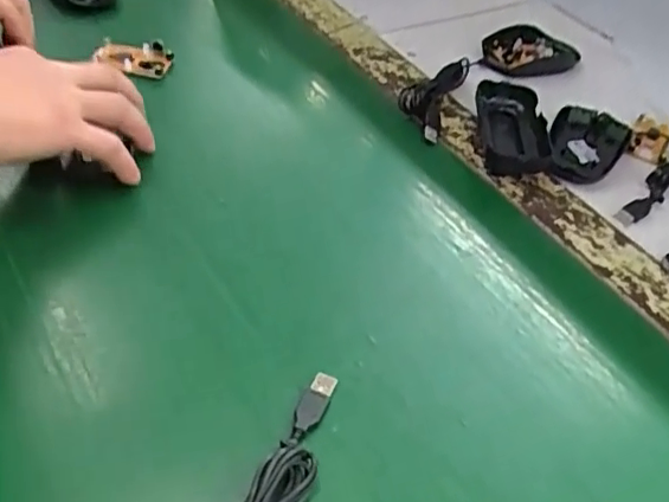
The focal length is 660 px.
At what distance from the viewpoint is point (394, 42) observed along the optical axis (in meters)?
0.655

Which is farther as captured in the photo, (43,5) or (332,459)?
(43,5)

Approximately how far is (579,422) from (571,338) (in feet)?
0.192

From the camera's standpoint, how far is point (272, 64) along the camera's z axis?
686 millimetres

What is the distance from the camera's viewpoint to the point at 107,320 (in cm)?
52.4

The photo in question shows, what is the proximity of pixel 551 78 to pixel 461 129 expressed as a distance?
15.2cm

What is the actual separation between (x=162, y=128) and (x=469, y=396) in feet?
1.054

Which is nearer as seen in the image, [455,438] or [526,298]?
[455,438]

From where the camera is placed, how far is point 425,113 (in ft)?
1.855

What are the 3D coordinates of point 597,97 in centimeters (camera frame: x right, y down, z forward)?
(26.8, -15.6, 67.1)

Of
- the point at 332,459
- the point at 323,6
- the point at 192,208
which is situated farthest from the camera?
the point at 323,6

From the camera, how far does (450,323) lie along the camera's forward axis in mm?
423

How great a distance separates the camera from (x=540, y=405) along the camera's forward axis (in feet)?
1.251

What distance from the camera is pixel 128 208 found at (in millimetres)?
484

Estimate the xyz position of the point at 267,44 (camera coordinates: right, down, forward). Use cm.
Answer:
(-7.0, -21.4, 69.1)

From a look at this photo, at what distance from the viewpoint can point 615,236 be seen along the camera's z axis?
48.5cm

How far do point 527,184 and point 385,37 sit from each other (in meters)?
0.233

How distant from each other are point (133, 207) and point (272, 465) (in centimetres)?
23.6

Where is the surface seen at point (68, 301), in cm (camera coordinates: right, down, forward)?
(-20.2, 3.8, 50.8)

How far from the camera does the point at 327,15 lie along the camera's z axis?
69.7 cm

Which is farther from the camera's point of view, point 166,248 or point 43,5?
point 43,5

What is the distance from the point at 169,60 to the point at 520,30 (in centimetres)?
34.9

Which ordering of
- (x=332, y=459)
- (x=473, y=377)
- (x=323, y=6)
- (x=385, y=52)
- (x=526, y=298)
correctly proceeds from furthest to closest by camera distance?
(x=323, y=6)
(x=385, y=52)
(x=526, y=298)
(x=473, y=377)
(x=332, y=459)
